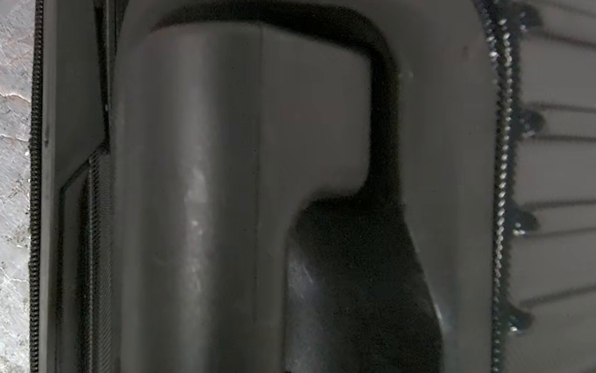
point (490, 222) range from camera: 3.9 in
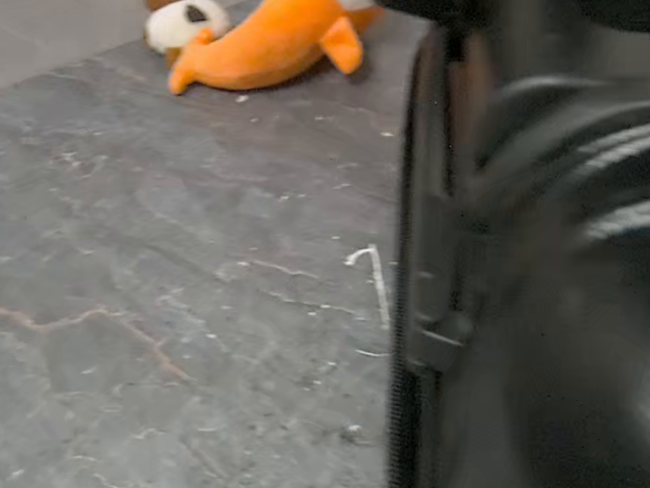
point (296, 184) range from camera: 18.0 in
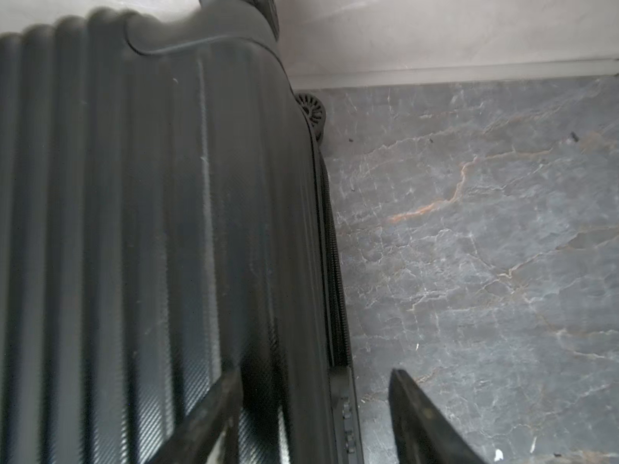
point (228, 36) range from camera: 5.1 in
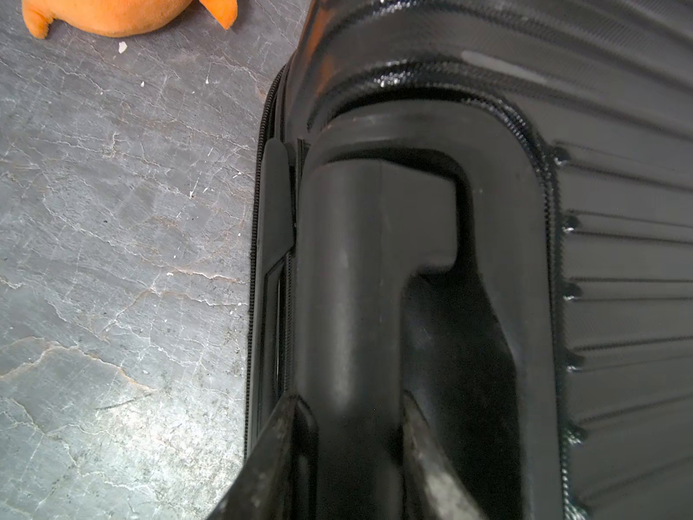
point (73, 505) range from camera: 8.9 in
